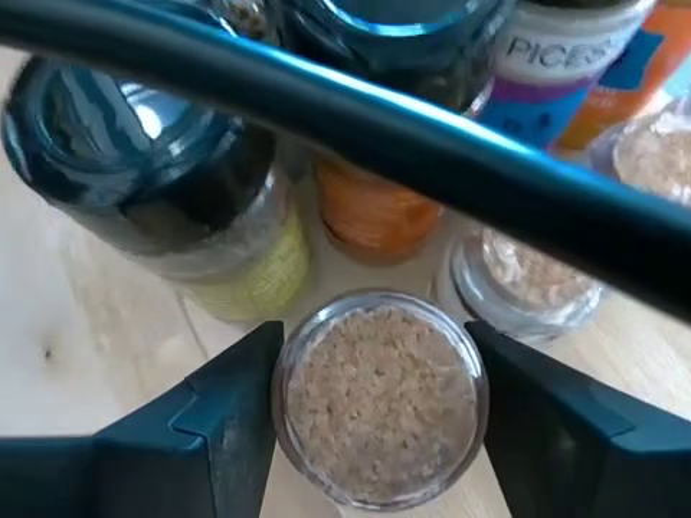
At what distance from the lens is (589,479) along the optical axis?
0.204ft

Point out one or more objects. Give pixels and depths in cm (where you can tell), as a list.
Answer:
- cork-topped glass jar [382,387]
- black-lidded jar [150,158]: 7.3 cm

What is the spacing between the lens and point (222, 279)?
0.364 ft

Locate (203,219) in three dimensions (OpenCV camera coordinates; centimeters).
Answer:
(-2.5, -0.7, 8.3)

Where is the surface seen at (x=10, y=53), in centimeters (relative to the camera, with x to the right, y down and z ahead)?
(-20.3, -12.4, 27.5)

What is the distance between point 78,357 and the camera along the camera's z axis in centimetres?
21.2

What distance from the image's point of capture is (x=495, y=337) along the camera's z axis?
96 millimetres

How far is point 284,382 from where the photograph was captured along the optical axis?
8.1 centimetres

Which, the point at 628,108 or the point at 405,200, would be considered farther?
the point at 628,108

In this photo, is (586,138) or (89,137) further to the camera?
(586,138)

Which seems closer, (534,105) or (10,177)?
(534,105)

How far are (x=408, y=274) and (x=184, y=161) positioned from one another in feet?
0.372

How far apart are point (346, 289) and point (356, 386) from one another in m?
0.093

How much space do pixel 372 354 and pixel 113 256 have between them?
190mm

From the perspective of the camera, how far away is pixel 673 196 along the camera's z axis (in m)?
0.117

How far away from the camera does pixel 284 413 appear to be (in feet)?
0.261

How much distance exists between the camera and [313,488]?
0.629 feet

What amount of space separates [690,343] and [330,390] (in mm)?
147
